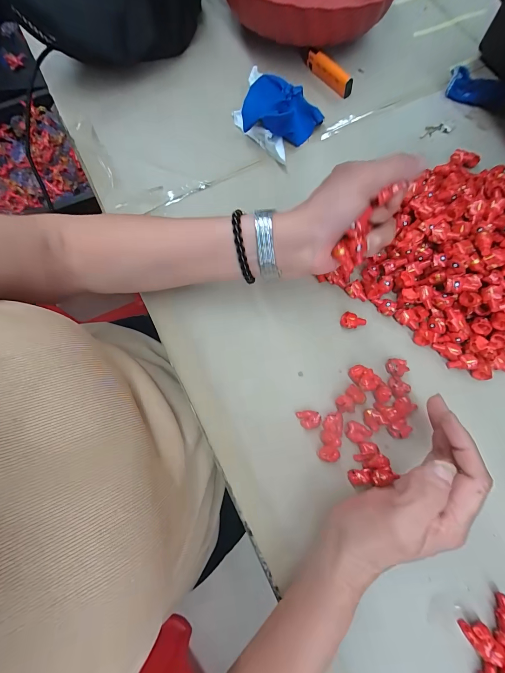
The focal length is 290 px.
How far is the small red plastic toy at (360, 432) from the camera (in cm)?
28.5
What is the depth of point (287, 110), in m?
0.348
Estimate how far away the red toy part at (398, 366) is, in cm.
29.8
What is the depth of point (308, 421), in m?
0.283
